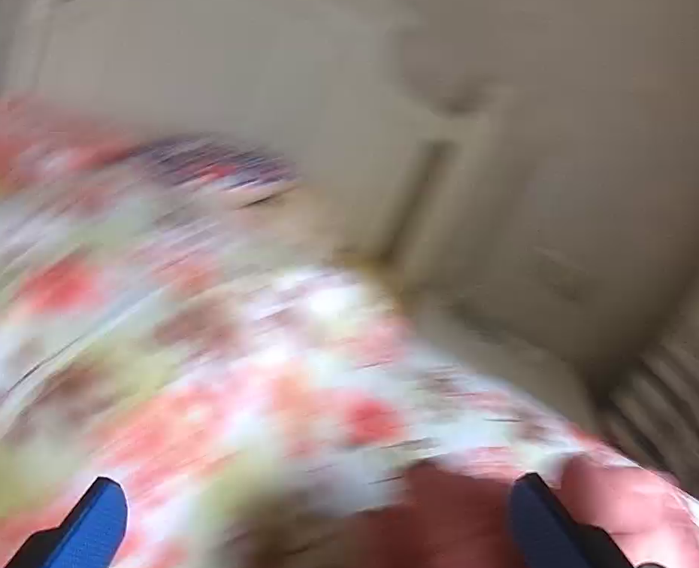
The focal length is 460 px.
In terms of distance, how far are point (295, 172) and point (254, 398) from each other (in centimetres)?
94.7

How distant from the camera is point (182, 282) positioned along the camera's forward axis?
1.235 ft

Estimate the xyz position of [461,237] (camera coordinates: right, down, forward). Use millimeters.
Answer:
(295, -127, 1203)

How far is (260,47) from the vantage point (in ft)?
3.658

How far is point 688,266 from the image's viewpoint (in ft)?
3.583

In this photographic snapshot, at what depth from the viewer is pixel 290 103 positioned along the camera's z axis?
1149 mm

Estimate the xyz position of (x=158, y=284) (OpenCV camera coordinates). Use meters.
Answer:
(-0.156, -0.003, 0.360)

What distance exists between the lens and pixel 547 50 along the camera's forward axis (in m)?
1.025

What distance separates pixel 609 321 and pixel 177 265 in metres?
1.199

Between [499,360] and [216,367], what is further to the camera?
[499,360]

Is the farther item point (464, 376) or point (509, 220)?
point (509, 220)

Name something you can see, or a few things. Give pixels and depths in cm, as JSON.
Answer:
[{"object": "white headboard", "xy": [246, 83], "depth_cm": 115.0}, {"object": "floral bedspread", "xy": [140, 399], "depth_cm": 26.6}]

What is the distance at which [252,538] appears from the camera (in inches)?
9.74

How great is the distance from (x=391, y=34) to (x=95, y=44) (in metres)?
0.909

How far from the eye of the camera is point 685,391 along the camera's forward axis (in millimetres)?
857

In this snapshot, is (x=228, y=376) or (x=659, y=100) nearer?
(x=228, y=376)

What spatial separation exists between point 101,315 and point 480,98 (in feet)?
3.367

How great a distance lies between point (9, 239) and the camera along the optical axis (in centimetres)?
32.7
